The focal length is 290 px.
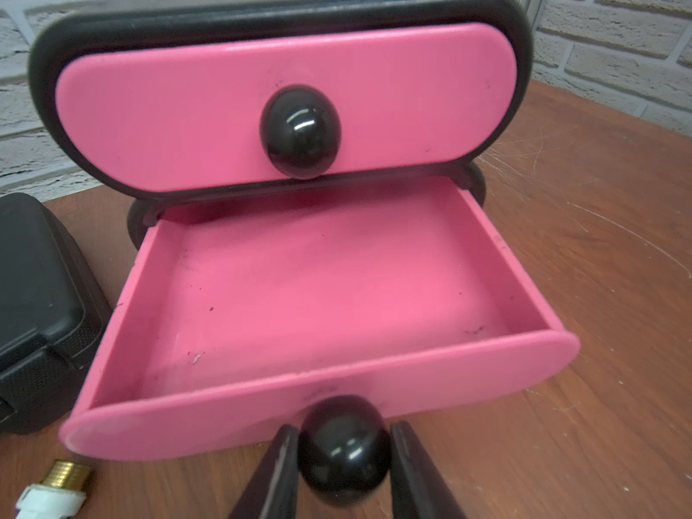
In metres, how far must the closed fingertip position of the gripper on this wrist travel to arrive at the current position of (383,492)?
0.098

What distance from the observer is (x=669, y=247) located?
0.259 metres

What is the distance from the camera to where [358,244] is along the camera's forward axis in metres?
0.158

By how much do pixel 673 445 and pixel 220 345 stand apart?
26.3 cm

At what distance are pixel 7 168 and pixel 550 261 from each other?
602mm

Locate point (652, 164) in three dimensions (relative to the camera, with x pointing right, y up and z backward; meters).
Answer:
(0.353, 0.103, -0.335)

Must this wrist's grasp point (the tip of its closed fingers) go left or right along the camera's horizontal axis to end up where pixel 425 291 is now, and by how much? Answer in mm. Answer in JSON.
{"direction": "right", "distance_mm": 39}

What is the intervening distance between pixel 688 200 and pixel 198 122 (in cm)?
44.4

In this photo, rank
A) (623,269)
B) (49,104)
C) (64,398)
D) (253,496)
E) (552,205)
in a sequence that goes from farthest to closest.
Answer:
(552,205), (623,269), (64,398), (49,104), (253,496)

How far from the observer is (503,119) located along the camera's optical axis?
0.429 feet

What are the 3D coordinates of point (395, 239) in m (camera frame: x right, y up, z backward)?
(0.027, 0.010, -0.159)

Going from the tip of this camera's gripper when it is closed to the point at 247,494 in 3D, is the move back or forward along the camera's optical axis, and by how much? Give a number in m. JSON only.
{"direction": "back", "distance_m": 0.032}

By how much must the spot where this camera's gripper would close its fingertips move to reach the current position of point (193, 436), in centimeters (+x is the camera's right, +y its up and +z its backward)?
(-5.4, -0.6, -0.7)

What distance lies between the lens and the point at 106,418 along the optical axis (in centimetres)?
8.6

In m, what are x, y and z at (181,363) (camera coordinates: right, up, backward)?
(-0.073, -0.043, -0.128)

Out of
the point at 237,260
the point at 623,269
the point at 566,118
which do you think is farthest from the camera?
the point at 566,118

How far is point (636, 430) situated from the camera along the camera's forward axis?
17.5cm

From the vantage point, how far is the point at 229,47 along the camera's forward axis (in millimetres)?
99

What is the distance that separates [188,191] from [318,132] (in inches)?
2.77

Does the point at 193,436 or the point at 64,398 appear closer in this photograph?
the point at 193,436

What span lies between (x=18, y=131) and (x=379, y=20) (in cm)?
45.6

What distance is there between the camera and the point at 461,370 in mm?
103

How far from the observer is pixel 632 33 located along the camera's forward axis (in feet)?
1.427

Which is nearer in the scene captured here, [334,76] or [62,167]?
[334,76]

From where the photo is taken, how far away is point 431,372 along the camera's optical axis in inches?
3.99

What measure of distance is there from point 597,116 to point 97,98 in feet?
1.832

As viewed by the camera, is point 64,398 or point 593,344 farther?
point 593,344
